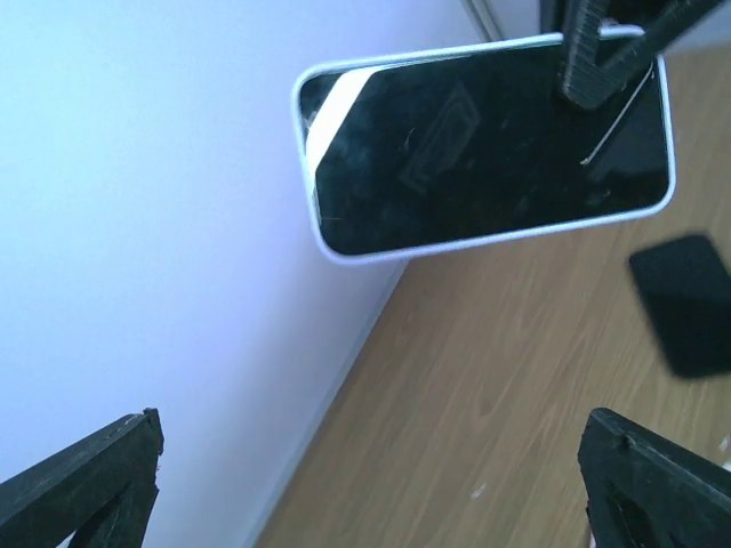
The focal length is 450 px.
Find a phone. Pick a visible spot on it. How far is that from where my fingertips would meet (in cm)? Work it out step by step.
Where the fingertips would meet: pixel (367, 439), depth ≈ 9.5 cm
Phone: pixel (438, 151), depth ≈ 17.3 cm
Forward = object depth - fingertip depth = 17.3 - 9.5 = 7.8 cm
Right of the fingertips ≈ 2.8 cm
Down from the fingertips ≈ -8.3 cm
Total distance = √(forward² + right² + down²) = √(7.8² + 2.8² + (-8.3)²) = 11.7 cm
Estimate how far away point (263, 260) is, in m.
0.588
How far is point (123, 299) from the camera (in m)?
0.484
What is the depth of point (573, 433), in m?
0.438
